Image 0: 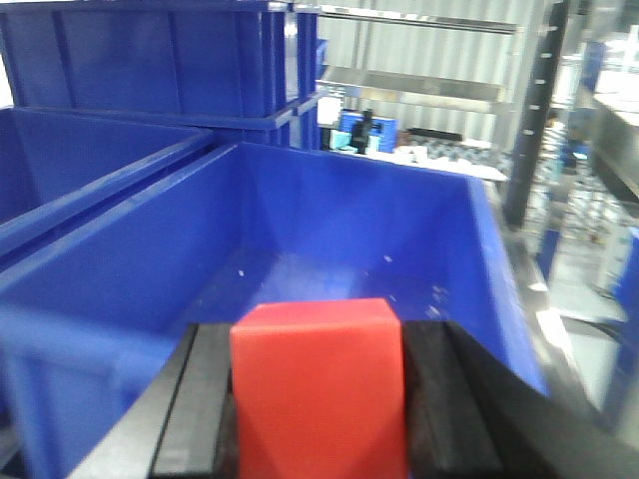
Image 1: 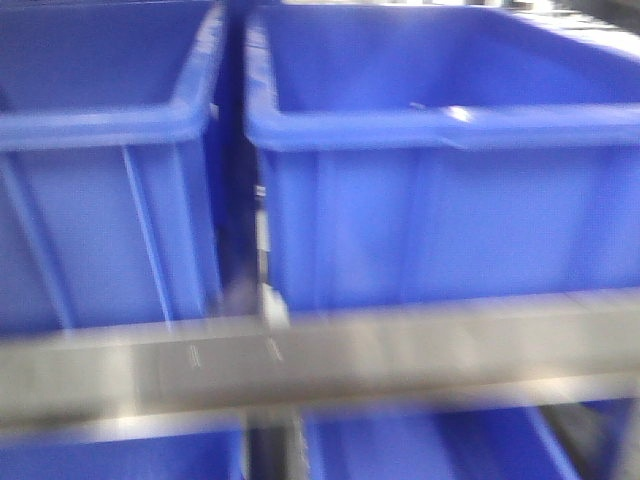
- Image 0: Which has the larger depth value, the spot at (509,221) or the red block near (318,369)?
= spot at (509,221)
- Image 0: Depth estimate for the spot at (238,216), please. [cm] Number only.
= 72.2
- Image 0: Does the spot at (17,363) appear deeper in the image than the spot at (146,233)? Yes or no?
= no
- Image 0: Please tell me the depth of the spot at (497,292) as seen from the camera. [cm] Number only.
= 37.8
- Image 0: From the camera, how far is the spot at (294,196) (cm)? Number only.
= 70.6
